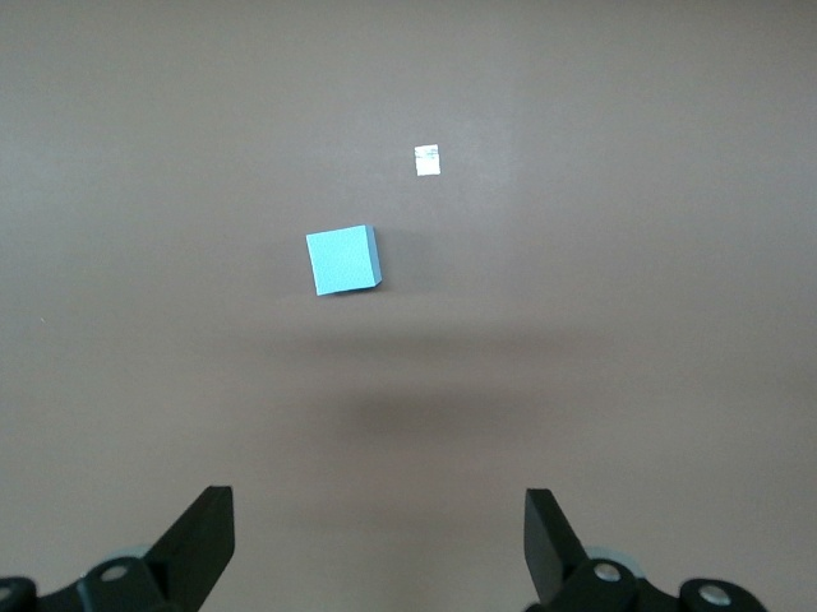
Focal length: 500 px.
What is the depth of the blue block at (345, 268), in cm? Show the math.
True span ≈ 5.9 cm
Opposite edges: (339, 230), (349, 290)
Apparent span = √((349 - 339)² + (290 - 230)²) = 61 px
Distance = focal length × true span / apparent span = 500 × 5.9 / 61 = 48.4 cm
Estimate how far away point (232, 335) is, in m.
0.56
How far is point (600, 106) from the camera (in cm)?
49.5
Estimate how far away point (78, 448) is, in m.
0.59
